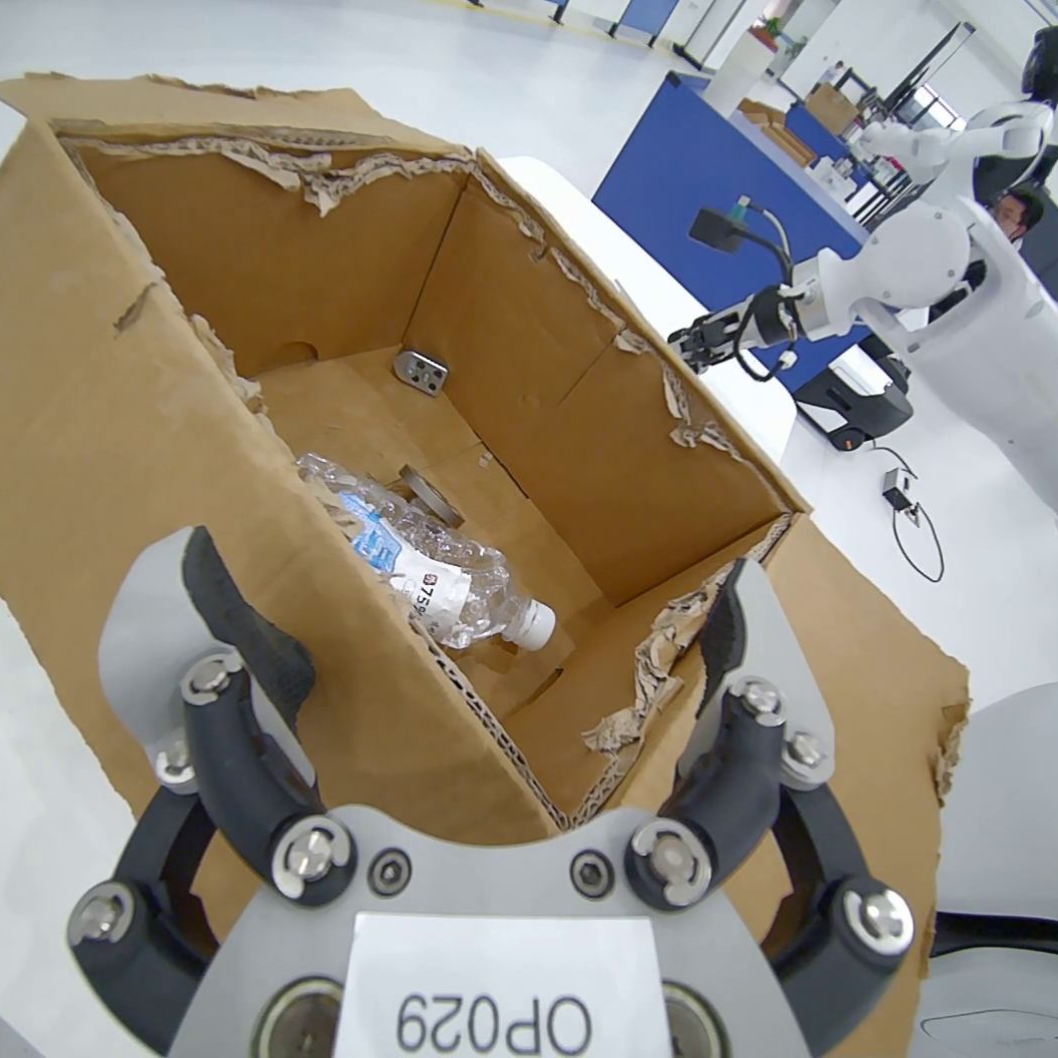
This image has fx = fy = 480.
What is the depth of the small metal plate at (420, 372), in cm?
37.5
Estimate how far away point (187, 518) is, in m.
0.134
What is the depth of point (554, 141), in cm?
263.4
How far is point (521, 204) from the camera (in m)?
0.299
